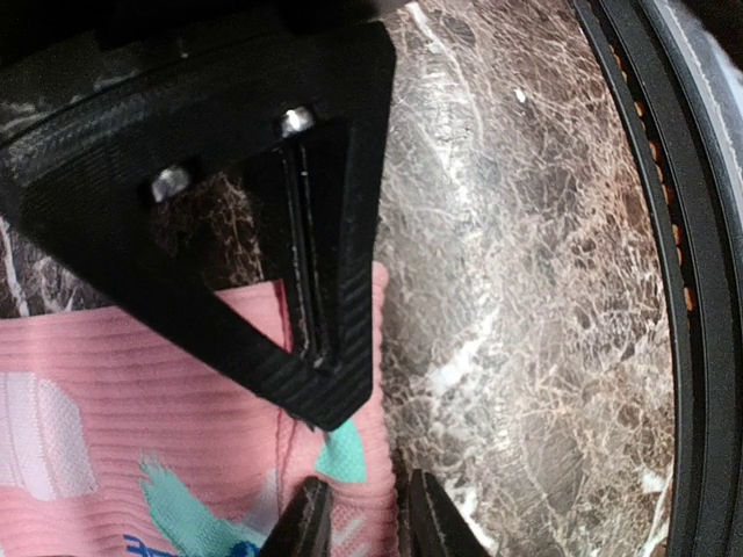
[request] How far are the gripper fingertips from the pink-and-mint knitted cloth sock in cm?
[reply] around 6.6 cm
